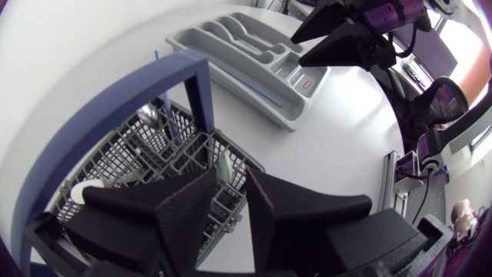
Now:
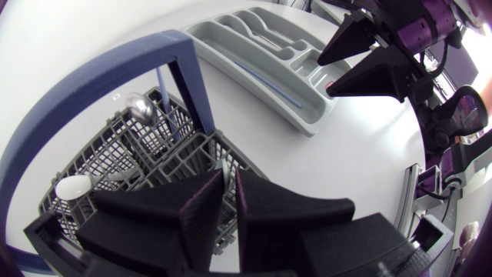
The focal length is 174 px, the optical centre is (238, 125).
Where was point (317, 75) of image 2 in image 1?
[296, 75]
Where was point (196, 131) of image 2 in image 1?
[199, 131]
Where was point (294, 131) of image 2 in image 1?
[276, 128]
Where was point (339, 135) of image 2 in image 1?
[318, 129]
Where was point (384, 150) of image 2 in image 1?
[362, 141]
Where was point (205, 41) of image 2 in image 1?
[189, 47]
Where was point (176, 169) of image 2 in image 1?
[186, 164]
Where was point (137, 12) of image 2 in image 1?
[121, 19]
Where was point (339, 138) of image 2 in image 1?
[318, 132]
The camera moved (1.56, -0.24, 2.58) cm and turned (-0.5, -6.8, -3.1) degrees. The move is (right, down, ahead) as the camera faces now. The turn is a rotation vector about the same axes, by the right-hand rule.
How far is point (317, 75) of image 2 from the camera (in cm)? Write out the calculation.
In image 1: (296, 75)
Lens distortion: too large to triangulate
Depth: about 33.9 cm
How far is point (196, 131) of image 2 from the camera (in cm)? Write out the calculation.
In image 1: (199, 131)
Lens distortion: small
With the camera's turn undone = (199, 131) rotated by (0.5, 6.8, 3.1) degrees = (220, 128)
Disparity in x = 220 - 196 = 24 px
Pixels from centre = 220 - 238 = -18 px
Depth = (focal length * move right - pixels from centre * move ahead) / disparity = (174 * 1.56 - (-18) * 2.58) / 24 = (271.44 - (-46.44)) / 24 = 317.88 / 24 = 13.2 cm
